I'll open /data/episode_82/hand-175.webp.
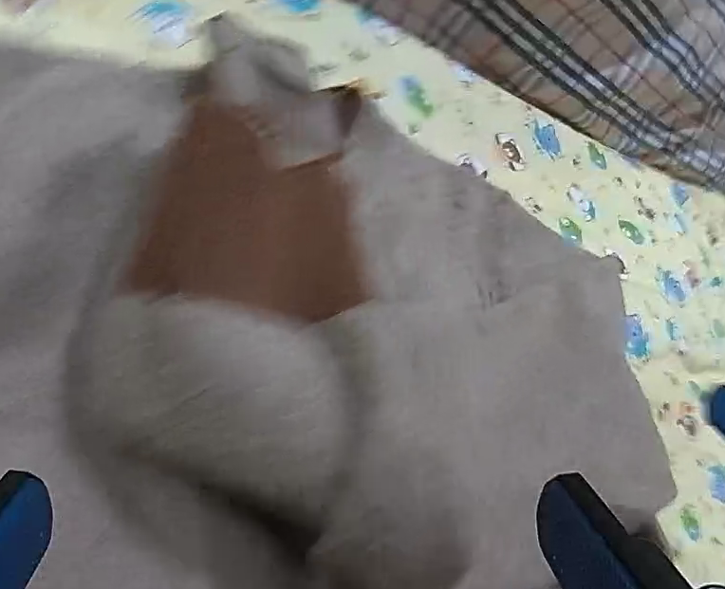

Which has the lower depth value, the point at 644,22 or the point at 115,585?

point at 115,585

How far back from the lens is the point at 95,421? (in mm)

161

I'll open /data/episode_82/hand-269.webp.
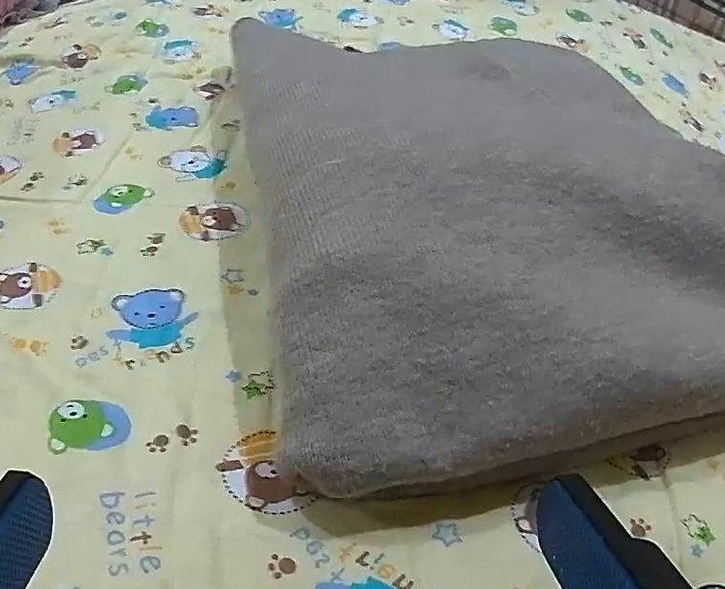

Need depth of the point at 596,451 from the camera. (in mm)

181

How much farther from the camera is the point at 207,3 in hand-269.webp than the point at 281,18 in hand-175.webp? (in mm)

134

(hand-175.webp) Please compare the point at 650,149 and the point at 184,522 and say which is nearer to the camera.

point at 184,522

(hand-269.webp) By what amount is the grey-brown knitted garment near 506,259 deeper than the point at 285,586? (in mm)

37

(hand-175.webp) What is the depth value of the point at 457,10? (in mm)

369

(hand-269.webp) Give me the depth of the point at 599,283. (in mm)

183

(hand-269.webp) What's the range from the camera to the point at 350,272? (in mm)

169

